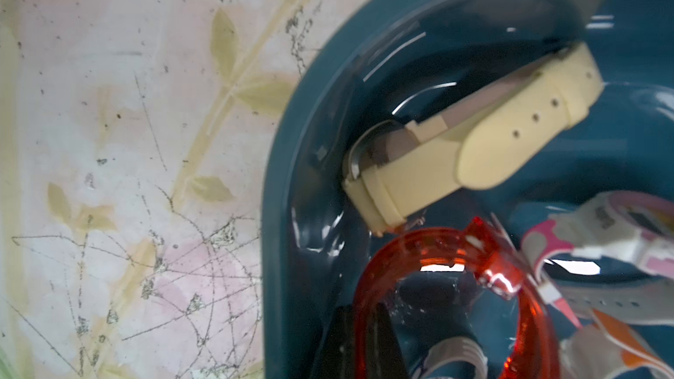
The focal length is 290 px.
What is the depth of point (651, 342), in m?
0.114
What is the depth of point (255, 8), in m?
0.117
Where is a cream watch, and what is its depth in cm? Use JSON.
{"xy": [468, 138], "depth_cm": 7.4}
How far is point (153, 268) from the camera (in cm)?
14.3
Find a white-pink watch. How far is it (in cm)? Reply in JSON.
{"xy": [653, 236], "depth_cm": 8.6}
